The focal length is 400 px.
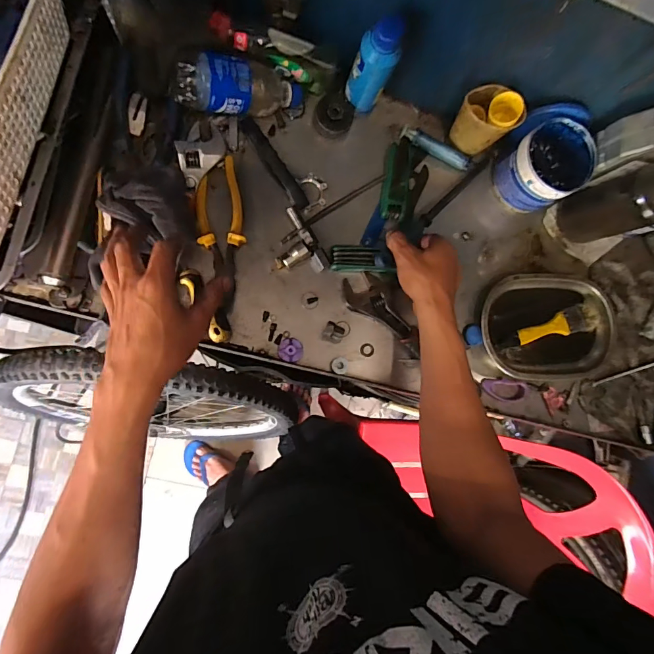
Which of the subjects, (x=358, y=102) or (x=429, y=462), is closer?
(x=429, y=462)

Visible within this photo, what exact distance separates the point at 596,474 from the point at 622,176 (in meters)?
0.545

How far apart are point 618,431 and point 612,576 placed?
1.969 feet

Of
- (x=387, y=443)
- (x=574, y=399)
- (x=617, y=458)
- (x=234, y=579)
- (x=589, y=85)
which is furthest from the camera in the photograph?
(x=617, y=458)

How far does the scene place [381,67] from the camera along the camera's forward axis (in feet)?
1.587

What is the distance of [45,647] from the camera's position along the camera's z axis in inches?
10.87

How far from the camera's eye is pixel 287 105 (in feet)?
1.821

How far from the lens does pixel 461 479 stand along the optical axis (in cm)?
40.9

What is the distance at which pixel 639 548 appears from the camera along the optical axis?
704 mm

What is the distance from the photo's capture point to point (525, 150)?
0.543 m

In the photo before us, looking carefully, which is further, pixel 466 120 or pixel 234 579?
pixel 466 120

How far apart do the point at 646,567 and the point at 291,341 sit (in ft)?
2.409

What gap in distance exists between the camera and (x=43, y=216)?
47.0 centimetres

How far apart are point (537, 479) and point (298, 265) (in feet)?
3.397

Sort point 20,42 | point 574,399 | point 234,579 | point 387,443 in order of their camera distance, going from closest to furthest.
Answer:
point 234,579
point 20,42
point 574,399
point 387,443

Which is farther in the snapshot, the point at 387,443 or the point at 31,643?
the point at 387,443

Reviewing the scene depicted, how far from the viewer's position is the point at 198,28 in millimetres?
518

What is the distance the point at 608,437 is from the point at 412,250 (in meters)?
0.465

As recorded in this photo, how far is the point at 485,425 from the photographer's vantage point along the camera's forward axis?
16.44 inches

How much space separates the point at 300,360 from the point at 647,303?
0.568 m

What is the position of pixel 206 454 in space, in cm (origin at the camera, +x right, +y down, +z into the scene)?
(-39.2, 41.8, 130.9)

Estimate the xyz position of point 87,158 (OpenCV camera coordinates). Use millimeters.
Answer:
(-293, -207, 491)

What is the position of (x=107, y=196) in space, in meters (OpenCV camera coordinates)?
(-0.248, -0.148, 0.453)
